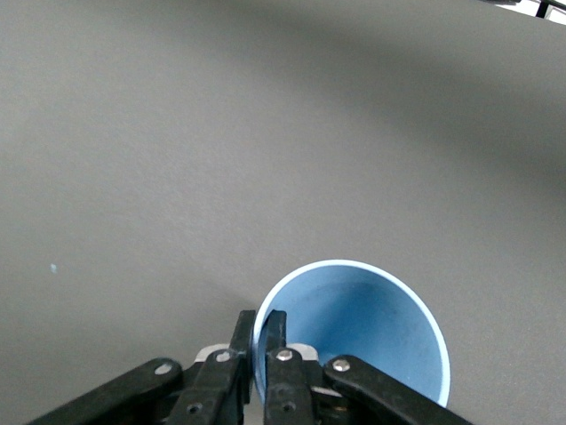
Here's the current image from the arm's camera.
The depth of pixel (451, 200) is 0.306 m.
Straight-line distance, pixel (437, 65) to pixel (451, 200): 0.157 m.
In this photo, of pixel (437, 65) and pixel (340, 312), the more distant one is pixel (437, 65).
